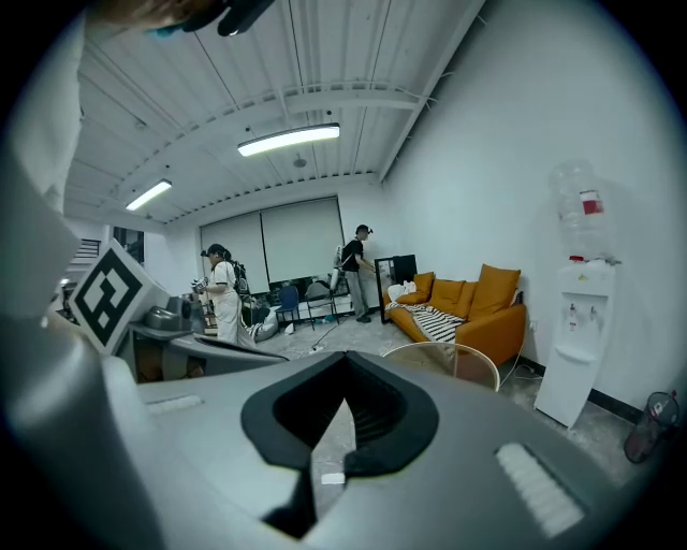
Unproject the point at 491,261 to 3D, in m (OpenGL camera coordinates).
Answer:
(1.195, 0.082, -1.063)

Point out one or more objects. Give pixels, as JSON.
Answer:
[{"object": "water dispenser", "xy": [581, 322]}]

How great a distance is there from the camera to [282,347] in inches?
79.06

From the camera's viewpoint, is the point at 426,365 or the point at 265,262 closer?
the point at 426,365

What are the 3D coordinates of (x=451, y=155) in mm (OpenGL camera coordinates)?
(1040, 1142, -1216)

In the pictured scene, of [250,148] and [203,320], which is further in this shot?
[203,320]

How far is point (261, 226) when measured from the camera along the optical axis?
310.6cm

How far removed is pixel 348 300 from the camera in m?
2.977

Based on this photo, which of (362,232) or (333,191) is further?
(333,191)

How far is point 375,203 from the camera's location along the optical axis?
3.041 m

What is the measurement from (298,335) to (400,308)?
1.575 meters

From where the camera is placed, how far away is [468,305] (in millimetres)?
1162

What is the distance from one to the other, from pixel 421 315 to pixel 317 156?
2689mm

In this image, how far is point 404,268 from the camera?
2.425 meters

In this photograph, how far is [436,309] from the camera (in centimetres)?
149.2

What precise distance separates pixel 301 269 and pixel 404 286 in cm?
197.6

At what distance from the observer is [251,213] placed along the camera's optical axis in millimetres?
3086

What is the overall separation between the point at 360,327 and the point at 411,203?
6.666ft
